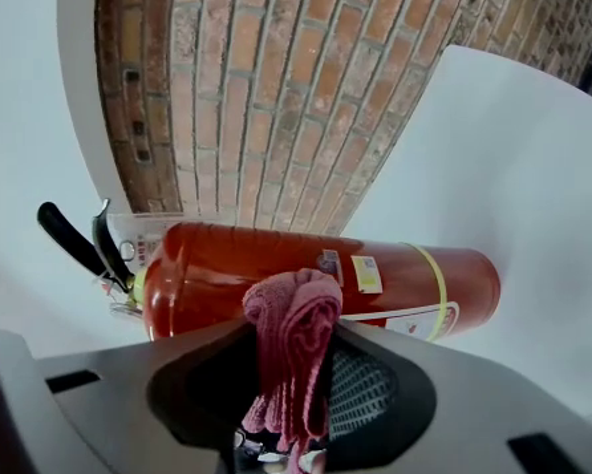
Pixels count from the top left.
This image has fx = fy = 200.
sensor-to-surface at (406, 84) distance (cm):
34
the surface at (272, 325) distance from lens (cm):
9
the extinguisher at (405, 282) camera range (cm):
17
